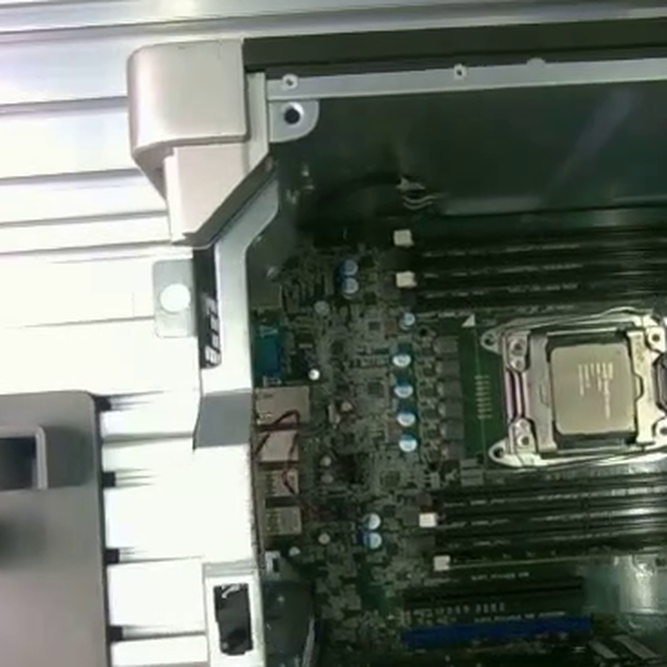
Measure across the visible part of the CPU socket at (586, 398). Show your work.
Actual size ≈ 7.4 cm
Endpoints: (579, 315), (593, 464)
Size in the image = sqrt((593 - 579)^2 + (464 - 315)^2) = 150 px
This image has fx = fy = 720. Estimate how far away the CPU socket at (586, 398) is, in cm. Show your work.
Distance from the camera = focal length * actual size / size in the image = 720 * 7.4 / 150 = 35.5 cm
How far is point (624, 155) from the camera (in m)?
0.294
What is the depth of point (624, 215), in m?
0.363
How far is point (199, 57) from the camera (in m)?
0.210
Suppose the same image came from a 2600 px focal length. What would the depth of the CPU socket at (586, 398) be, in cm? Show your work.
Distance from the camera = focal length * actual size / size in the image = 2600 * 7.4 / 150 = 128.3 cm
